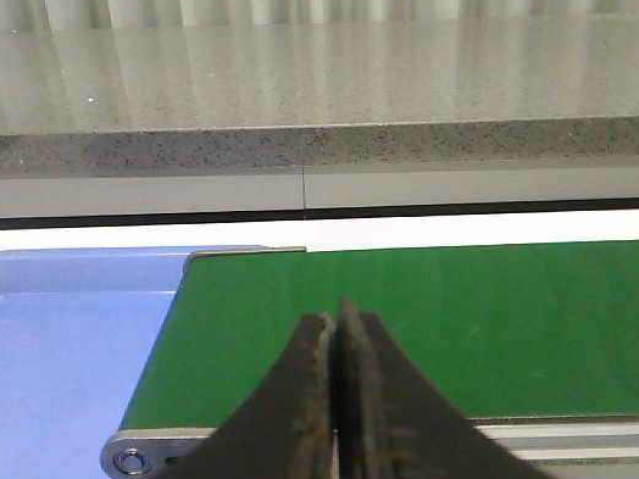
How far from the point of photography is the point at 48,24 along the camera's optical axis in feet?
3.373

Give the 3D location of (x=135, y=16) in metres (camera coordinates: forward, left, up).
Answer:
(1.004, 0.308, 0.375)

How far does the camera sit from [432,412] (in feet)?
0.264

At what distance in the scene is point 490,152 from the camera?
0.551m

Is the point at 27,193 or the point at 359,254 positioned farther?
the point at 27,193

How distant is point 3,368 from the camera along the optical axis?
407mm

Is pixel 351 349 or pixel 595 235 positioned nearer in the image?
pixel 351 349

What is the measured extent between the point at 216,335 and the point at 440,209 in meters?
0.331

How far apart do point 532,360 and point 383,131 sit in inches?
11.89

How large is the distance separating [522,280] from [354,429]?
0.276m

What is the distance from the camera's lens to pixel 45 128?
1.863 ft

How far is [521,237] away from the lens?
0.516m

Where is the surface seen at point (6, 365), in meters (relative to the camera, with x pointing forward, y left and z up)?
(0.409, 0.208, -0.083)

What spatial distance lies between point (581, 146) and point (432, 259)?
0.849ft

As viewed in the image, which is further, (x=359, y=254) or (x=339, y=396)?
(x=359, y=254)

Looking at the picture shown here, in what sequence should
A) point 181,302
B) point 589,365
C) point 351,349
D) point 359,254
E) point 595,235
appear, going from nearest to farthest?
point 351,349, point 589,365, point 181,302, point 359,254, point 595,235

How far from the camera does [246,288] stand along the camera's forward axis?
1.171ft

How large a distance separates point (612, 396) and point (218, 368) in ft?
0.593

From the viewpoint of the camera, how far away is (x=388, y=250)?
1.269 ft

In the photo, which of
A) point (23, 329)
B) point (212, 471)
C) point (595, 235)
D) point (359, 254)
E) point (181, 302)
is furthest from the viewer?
point (595, 235)

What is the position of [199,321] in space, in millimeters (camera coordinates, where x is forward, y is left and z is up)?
(331, 65, -44)

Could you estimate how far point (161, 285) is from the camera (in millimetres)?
478

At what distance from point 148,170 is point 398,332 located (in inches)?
13.71
